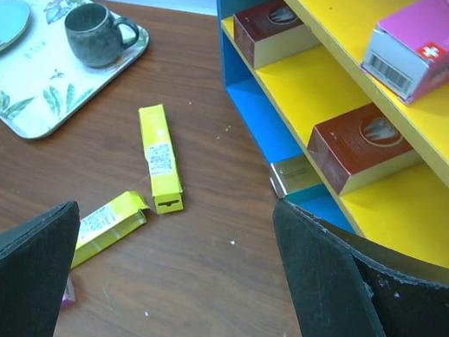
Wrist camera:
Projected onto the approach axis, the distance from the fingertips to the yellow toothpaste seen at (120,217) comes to 155 millimeters.
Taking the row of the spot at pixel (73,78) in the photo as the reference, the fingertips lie below it.
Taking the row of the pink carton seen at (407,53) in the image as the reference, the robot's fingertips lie below it.
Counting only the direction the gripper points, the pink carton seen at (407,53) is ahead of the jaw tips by 72 millimeters.
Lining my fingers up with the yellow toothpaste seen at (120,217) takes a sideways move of 75 millimeters left.
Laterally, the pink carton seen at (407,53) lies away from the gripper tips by 118 millimeters right.
